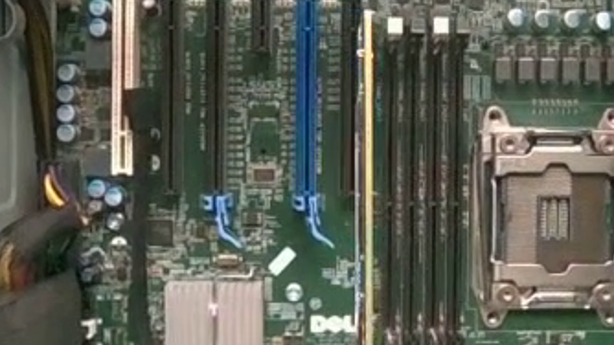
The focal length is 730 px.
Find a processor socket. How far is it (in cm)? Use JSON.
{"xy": [556, 197], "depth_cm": 33.8}
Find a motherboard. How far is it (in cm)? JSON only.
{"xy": [405, 169], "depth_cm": 33.6}
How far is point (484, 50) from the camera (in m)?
0.339
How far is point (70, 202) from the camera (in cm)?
28.4
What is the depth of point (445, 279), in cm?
33.8
